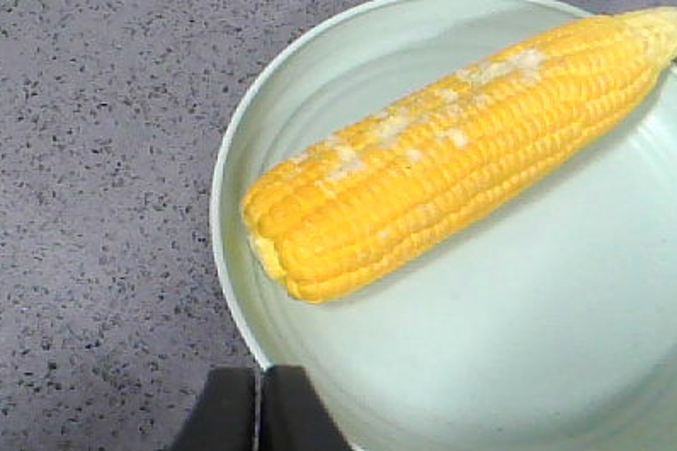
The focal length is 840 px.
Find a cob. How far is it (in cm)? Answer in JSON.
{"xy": [349, 210], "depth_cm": 26.5}
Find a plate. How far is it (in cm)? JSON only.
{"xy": [553, 363], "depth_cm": 28.5}
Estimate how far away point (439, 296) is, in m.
0.292
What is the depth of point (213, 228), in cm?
26.8
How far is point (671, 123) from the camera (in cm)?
31.7
